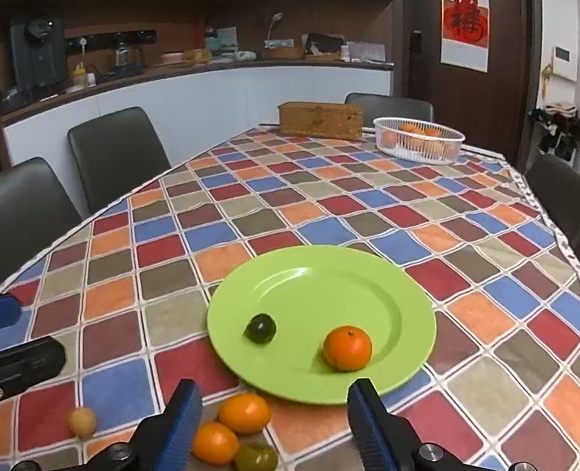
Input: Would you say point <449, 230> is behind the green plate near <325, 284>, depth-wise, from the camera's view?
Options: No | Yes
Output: Yes
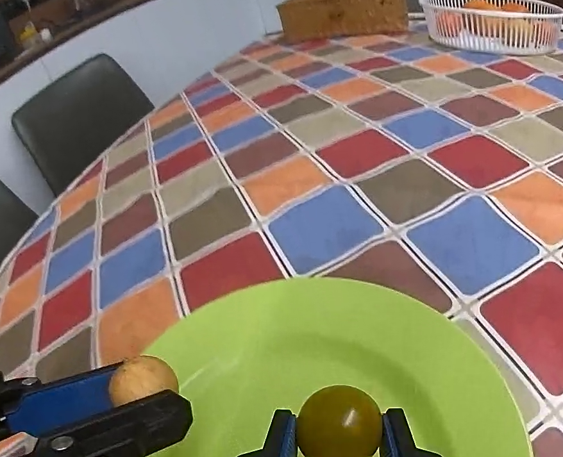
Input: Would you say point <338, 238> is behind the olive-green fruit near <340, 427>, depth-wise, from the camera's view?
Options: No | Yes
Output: Yes
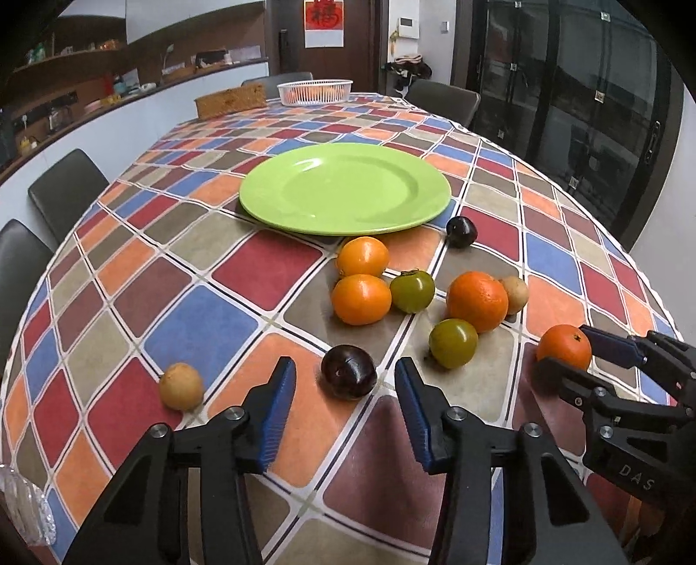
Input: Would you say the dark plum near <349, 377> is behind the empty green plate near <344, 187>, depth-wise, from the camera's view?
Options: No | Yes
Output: No
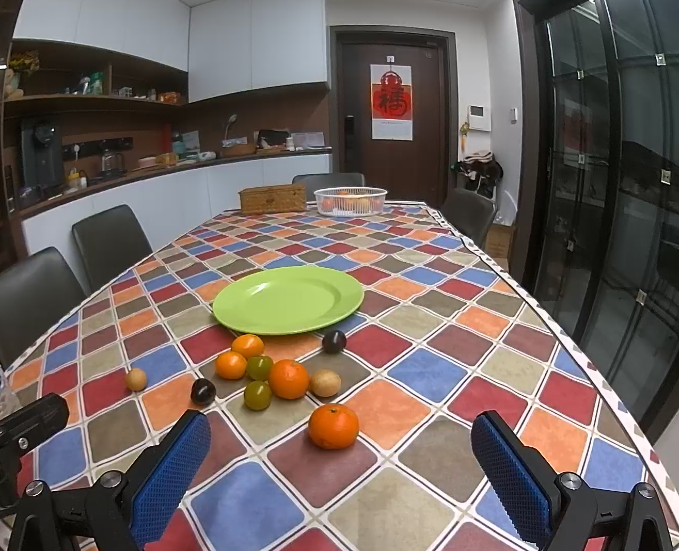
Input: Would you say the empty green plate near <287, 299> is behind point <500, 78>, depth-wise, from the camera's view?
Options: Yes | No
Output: No
